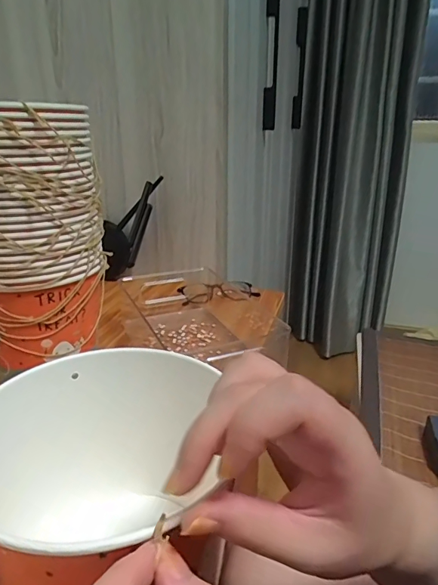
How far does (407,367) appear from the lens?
3.817ft

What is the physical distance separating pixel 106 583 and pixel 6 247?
1.161 feet

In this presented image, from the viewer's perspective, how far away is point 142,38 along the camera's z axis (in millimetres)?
741

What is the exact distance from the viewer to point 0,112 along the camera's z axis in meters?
0.39

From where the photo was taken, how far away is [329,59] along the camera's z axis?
6.428 ft

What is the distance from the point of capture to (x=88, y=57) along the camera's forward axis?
30.12 inches

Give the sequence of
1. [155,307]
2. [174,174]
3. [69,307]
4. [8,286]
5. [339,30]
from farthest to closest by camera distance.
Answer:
[339,30] > [174,174] > [155,307] > [69,307] > [8,286]

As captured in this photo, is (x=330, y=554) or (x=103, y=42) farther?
(x=103, y=42)

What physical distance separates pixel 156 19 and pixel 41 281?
1.721 feet

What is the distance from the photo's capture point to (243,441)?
0.524 ft

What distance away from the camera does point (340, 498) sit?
17.8cm

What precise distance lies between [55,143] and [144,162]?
1.303ft

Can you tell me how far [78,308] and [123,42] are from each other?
0.51m

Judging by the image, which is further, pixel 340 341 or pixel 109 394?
pixel 340 341

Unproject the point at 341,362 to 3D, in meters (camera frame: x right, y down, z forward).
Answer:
(0.557, 0.317, 1.965)

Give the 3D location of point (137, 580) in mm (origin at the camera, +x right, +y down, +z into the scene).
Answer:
(-30, 106, 160)

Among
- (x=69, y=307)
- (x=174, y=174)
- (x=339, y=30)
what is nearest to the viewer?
(x=69, y=307)

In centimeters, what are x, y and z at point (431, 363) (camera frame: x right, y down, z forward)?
(57.4, 19.3, 116.9)

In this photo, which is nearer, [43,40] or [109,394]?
[109,394]

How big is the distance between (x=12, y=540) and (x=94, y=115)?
2.506 feet

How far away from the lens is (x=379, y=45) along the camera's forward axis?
1.65 metres

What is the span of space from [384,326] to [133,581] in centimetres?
219.4

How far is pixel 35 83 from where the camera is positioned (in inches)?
30.94
